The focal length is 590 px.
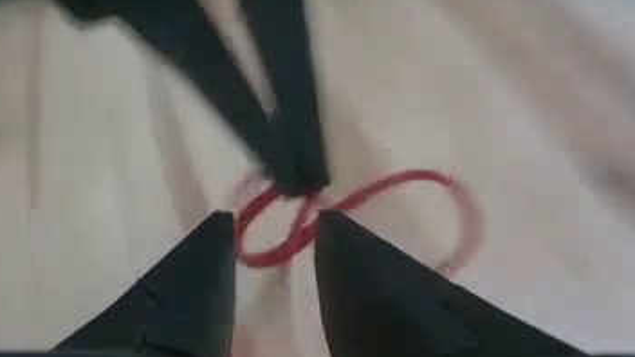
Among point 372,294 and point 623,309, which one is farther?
point 623,309

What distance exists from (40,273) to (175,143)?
0.096 m

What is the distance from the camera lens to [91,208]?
284 millimetres

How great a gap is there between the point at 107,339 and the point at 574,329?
0.777ft

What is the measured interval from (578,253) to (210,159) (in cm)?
17.5

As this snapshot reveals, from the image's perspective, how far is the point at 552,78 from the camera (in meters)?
0.346

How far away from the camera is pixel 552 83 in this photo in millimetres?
343

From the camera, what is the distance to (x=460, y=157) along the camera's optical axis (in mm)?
310

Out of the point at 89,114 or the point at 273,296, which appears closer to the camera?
the point at 273,296

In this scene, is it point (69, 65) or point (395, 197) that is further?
point (69, 65)

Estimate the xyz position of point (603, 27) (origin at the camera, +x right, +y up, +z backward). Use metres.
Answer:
(0.167, 0.090, -0.373)

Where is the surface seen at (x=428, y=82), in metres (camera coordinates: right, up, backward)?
(0.061, 0.055, -0.343)

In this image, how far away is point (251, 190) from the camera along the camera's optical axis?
0.962 ft

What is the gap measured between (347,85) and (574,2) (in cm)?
16.0

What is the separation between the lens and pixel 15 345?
241mm

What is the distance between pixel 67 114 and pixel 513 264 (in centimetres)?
24.4

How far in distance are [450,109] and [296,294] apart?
0.138 meters

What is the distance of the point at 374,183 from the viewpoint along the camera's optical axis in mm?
299

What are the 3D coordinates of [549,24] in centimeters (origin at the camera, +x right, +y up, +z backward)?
(13.8, 9.4, -37.5)

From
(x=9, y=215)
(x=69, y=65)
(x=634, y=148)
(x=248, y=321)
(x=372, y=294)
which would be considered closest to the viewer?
(x=372, y=294)

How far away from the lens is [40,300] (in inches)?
9.97

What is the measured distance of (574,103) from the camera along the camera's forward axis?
1.099ft

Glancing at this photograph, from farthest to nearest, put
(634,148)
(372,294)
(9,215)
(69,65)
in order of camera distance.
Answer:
(69,65) > (634,148) > (9,215) > (372,294)
